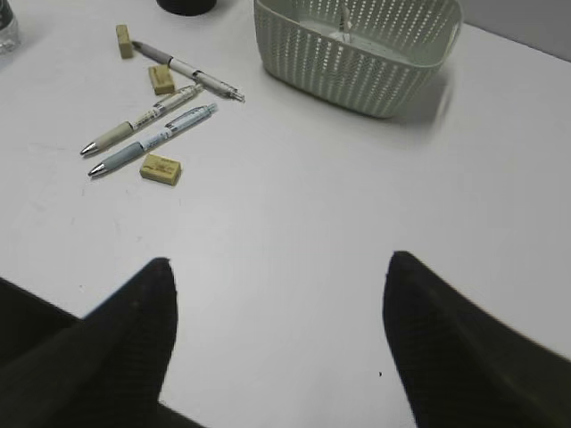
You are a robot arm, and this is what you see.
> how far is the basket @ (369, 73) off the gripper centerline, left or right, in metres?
right by 0.092
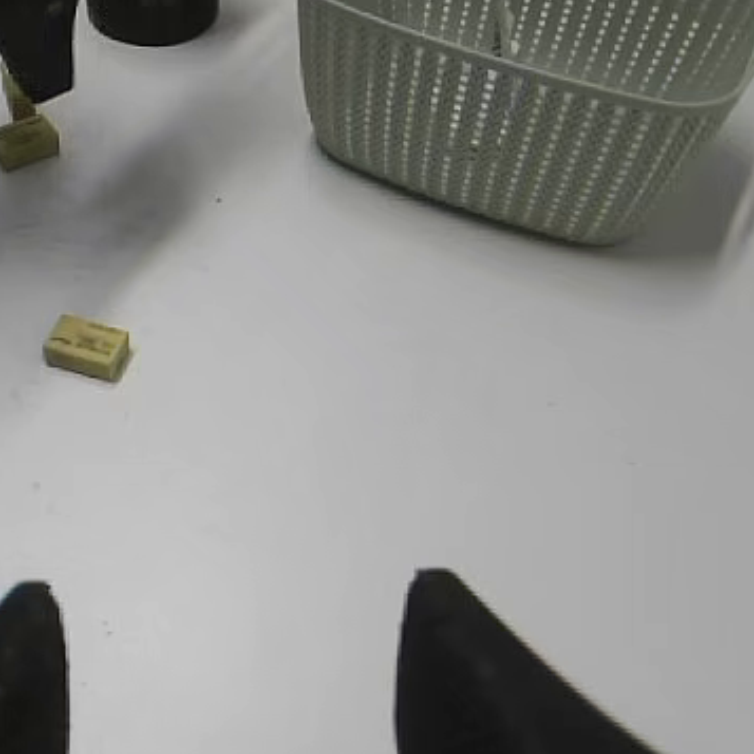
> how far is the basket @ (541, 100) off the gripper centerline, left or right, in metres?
right by 0.135
